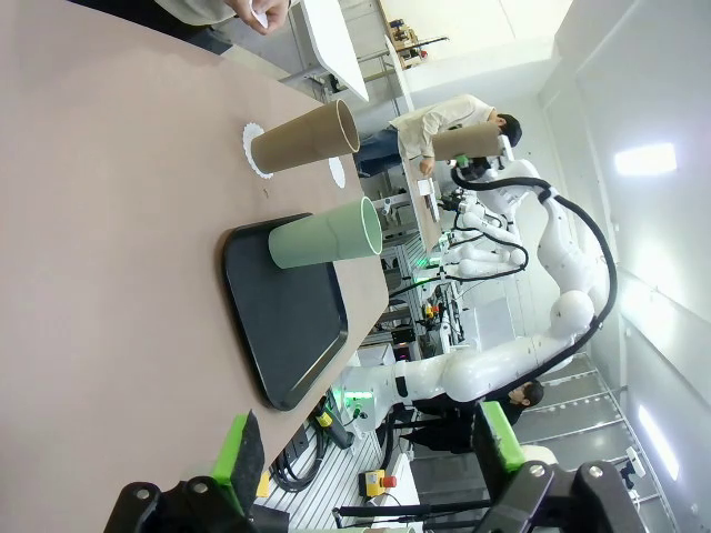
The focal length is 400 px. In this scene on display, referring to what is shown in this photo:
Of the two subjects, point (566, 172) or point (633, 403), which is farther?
point (566, 172)

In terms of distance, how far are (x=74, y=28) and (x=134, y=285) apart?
283 mm

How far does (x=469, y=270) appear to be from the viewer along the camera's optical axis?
2.696m

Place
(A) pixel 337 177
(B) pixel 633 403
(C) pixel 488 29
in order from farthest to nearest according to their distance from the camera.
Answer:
(C) pixel 488 29 > (B) pixel 633 403 > (A) pixel 337 177

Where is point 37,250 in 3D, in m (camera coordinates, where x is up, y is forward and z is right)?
(0.015, 0.251, -0.251)

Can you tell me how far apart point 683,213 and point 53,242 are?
325.9cm

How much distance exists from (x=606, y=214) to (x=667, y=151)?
145.7cm

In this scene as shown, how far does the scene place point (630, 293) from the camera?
3.307m

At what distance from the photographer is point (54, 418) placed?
23.5 cm

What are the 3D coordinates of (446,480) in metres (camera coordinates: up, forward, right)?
(-2.235, 3.798, 0.993)

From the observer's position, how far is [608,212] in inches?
139.05

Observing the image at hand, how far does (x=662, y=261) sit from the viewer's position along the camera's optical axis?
2608 mm

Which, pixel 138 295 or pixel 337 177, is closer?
pixel 138 295

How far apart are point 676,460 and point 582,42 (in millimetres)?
3878

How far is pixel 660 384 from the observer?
284.2 cm

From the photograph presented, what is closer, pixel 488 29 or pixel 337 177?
pixel 337 177

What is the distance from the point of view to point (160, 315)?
37.5cm

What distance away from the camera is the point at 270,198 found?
645mm

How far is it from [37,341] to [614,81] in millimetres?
3874

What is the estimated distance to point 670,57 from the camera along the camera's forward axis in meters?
1.782

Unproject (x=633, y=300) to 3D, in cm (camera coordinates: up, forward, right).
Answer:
(-30.3, 325.5, 274.0)

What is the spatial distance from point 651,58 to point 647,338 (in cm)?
252.1

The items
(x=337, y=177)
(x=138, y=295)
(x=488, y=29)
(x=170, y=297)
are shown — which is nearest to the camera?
(x=138, y=295)
